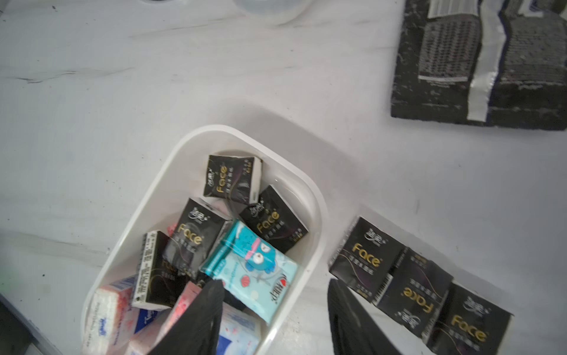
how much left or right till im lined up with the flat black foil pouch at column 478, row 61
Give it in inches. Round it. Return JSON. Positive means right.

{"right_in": 8}

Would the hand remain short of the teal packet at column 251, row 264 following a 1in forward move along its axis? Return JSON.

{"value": true}

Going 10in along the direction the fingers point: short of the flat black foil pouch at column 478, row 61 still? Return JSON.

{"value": false}

